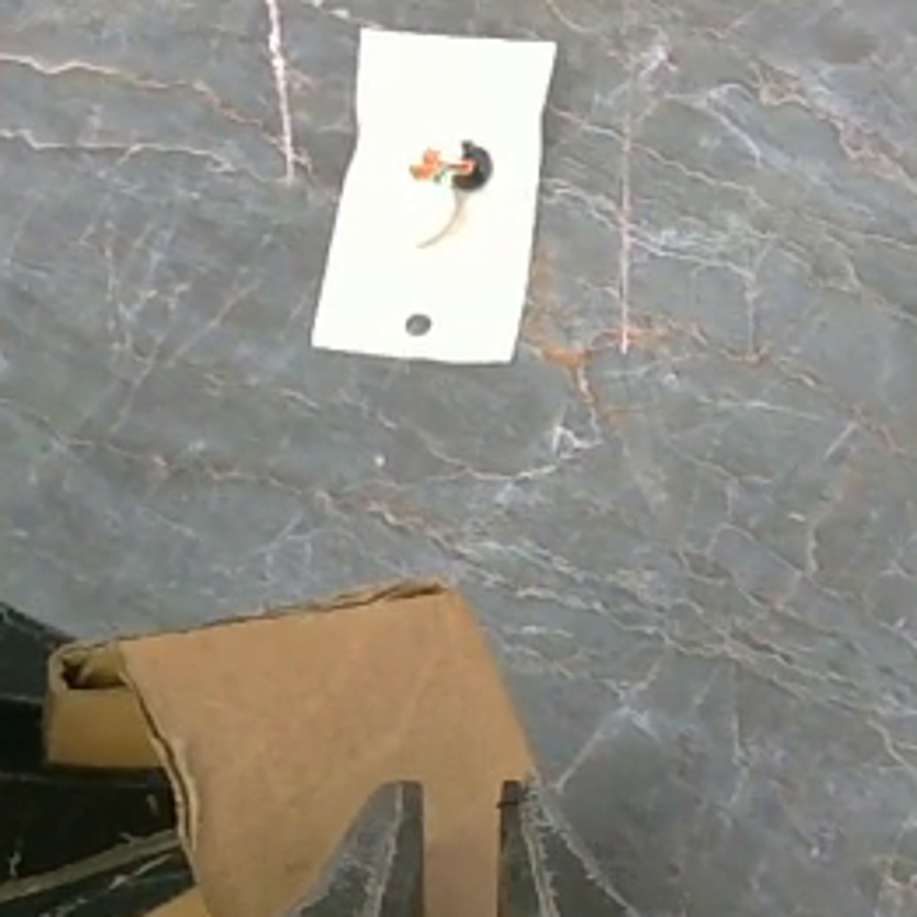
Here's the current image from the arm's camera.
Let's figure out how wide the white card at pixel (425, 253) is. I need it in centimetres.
Around 4.4 cm

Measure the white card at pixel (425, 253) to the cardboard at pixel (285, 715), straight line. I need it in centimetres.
Around 17.0 cm

